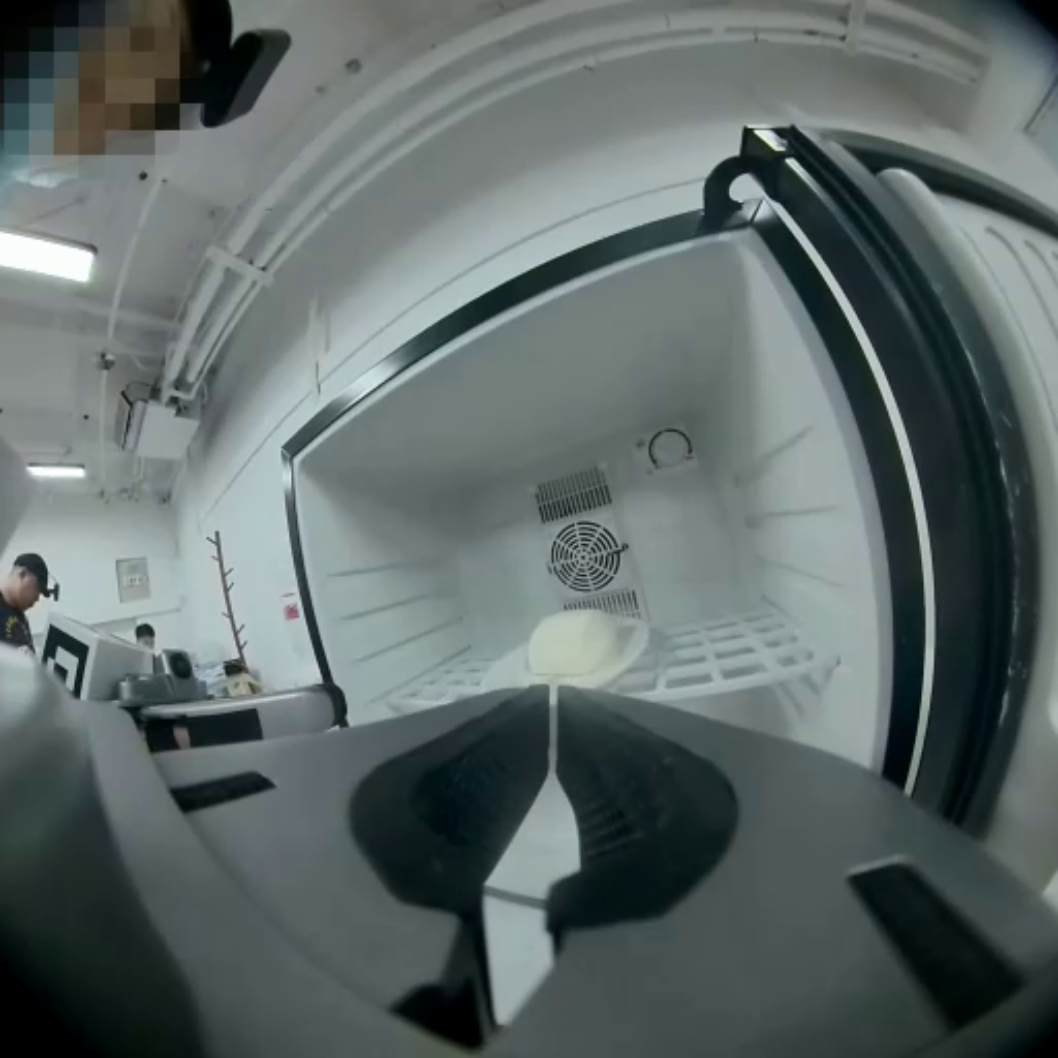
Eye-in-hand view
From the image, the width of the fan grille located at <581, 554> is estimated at 8 cm.
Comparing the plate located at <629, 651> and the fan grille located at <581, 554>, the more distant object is the fan grille.
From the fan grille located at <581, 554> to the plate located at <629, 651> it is 14 cm.
